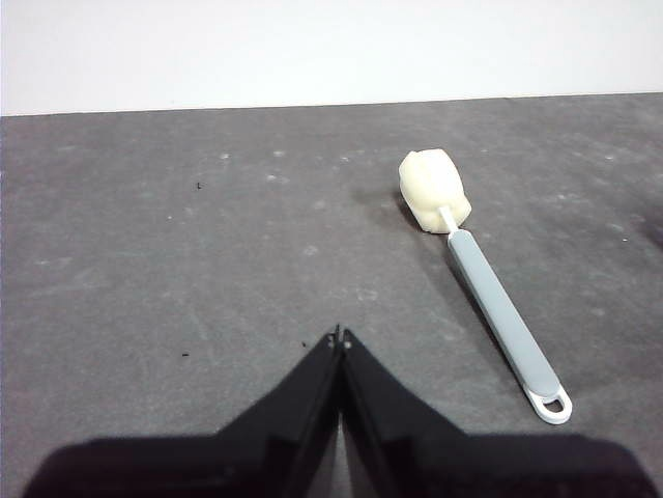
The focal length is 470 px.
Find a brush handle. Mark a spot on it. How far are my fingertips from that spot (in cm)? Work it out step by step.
Where the fingertips would meet: at (339, 344), depth ≈ 13.3 cm
Brush handle: at (537, 378), depth ≈ 26.5 cm
Forward = object depth − fingertip depth = 26.5 − 13.3 = 13.2 cm
Right of the fingertips ≈ 11.1 cm
Down from the fingertips ≈ 4.5 cm
Total distance = √(forward² + right² + down²) = √(13.2² + 11.1² + 4.5²) = 17.8 cm
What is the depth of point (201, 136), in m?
0.605
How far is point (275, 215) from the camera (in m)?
0.439
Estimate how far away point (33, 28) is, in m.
0.585
